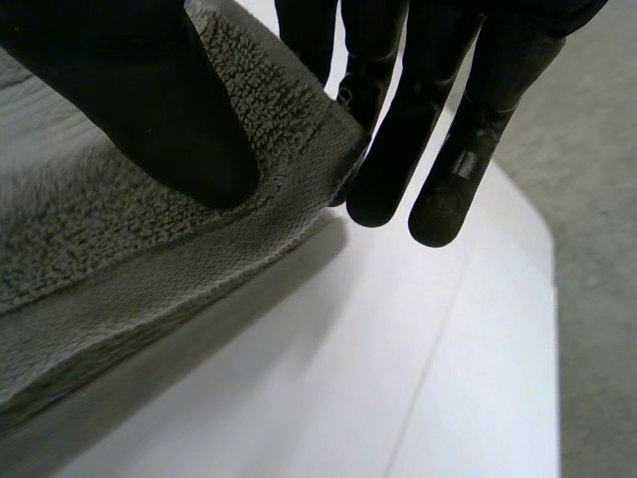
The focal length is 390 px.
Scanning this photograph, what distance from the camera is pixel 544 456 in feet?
0.873

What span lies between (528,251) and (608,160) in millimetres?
198

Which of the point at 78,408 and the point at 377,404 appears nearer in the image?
the point at 78,408

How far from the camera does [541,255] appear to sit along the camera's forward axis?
48.7 cm

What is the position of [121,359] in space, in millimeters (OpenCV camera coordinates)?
(-71, 45, 142)

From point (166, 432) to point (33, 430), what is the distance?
40 mm

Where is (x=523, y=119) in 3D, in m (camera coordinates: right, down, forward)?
(0.295, -0.166, 0.552)

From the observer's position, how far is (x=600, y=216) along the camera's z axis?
558 millimetres

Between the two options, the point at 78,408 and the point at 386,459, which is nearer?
the point at 78,408

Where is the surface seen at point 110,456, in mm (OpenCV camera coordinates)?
(-66, 71, 125)

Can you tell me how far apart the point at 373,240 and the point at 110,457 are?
0.649 feet

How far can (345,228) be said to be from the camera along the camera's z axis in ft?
0.870

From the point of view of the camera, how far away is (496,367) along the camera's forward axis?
285 millimetres

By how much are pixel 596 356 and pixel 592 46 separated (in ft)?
1.587

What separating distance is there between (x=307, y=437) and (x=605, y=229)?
585mm

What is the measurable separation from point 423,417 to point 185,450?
0.439 feet

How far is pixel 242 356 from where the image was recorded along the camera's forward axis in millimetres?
171

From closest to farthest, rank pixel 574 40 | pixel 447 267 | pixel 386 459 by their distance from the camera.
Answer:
pixel 386 459 → pixel 447 267 → pixel 574 40

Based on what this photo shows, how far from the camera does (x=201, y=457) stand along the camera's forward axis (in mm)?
141

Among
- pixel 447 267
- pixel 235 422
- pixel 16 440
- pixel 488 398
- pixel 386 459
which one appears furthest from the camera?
pixel 447 267

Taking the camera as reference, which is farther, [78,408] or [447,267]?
[447,267]

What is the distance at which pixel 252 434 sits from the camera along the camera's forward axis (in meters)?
0.156

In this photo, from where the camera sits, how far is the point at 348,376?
0.200 metres
